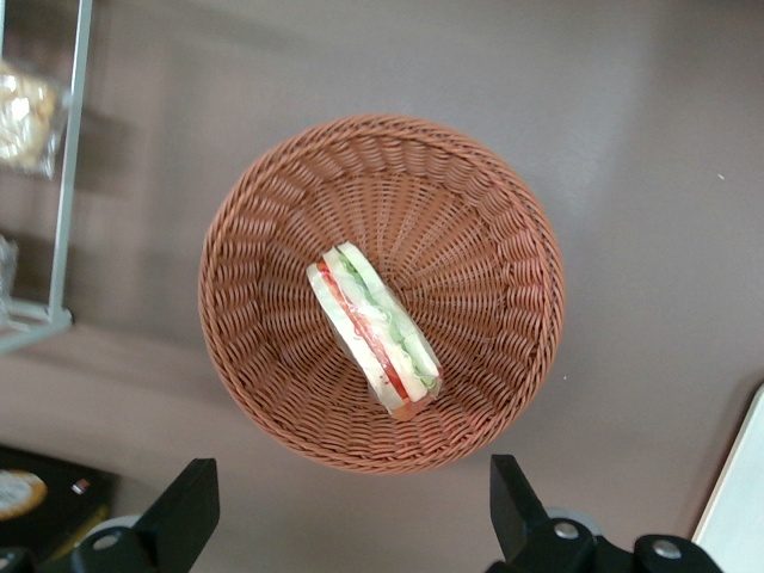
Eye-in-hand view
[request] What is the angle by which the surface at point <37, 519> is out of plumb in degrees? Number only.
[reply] 2
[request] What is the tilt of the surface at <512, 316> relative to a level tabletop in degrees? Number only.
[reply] 59
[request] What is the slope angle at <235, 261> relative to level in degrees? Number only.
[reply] 62
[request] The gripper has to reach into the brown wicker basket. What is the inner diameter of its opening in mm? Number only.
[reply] 273
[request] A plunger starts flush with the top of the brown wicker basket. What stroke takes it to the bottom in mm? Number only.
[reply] 44
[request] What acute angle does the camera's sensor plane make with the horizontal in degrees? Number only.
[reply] 9
